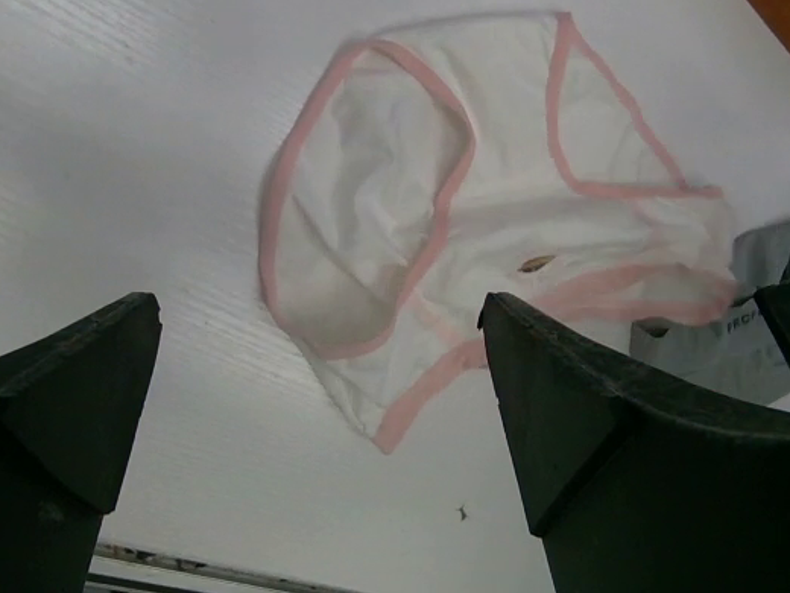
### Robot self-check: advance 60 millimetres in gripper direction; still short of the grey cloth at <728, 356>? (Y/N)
Y

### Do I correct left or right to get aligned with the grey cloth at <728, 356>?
right

